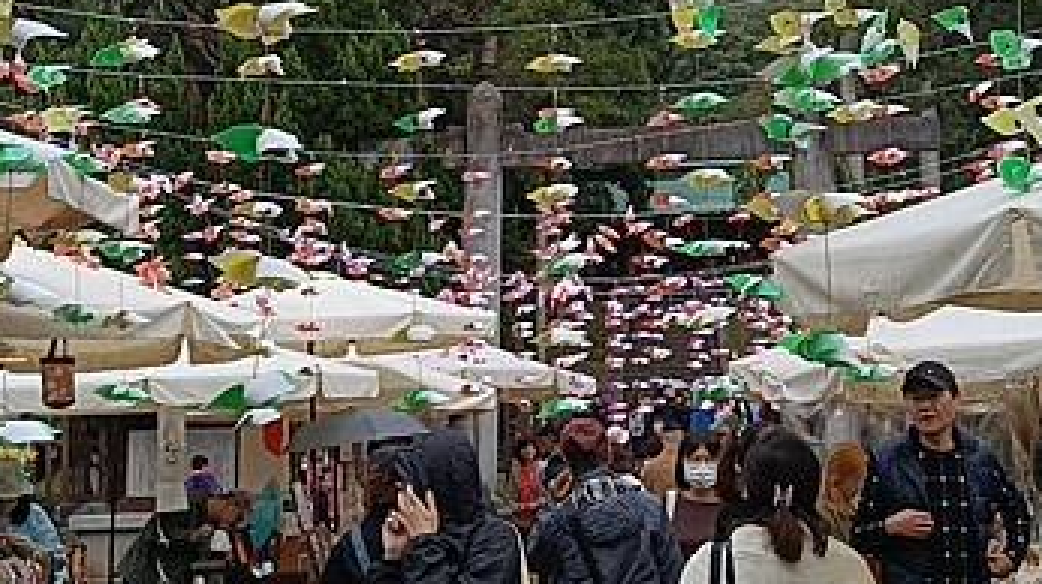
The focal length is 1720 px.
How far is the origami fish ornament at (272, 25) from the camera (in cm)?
616.0
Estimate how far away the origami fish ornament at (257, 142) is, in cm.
631.6
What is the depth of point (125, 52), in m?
6.70
